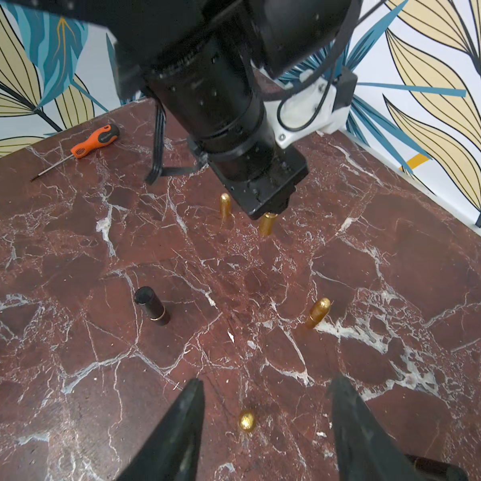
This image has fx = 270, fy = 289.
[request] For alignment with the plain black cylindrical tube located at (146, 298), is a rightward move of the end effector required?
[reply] No
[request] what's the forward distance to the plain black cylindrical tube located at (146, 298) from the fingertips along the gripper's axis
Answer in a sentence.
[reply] Along the gripper's pointing direction, the plain black cylindrical tube located at (146, 298) lies ahead of the fingertips by 16.1 centimetres.
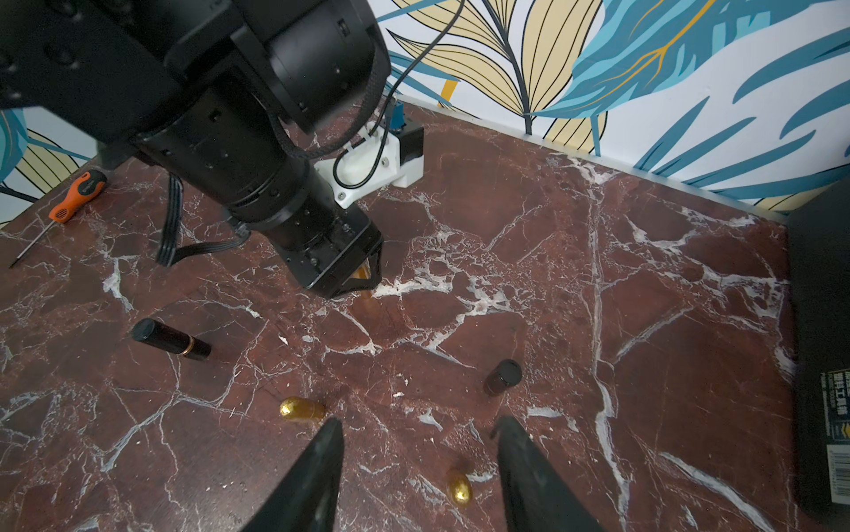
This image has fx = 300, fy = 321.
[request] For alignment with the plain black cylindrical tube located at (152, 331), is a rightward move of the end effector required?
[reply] No
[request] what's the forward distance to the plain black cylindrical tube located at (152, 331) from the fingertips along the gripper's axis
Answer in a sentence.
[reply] Along the gripper's pointing direction, the plain black cylindrical tube located at (152, 331) lies ahead of the fingertips by 15.0 centimetres.
